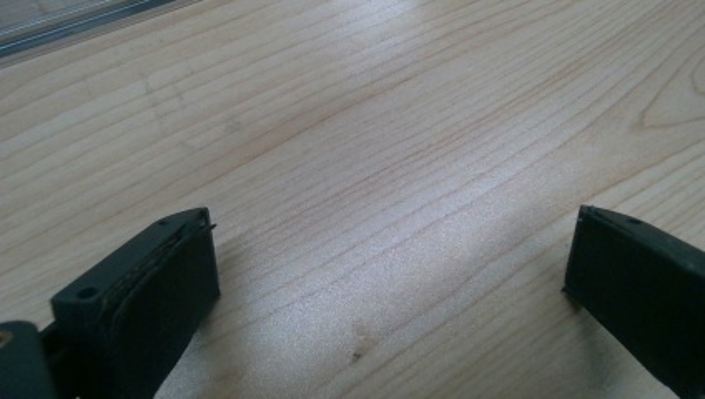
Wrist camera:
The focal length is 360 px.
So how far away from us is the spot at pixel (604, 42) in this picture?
Maybe 136 millimetres.
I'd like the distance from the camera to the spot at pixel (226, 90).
The spot at pixel (226, 90) sits about 127 millimetres away.
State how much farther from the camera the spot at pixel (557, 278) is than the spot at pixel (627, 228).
About 26 millimetres.
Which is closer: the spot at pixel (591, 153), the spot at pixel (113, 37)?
I'd say the spot at pixel (591, 153).
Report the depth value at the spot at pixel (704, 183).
I'd estimate 108 millimetres.
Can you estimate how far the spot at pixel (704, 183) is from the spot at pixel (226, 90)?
About 155 millimetres apart.
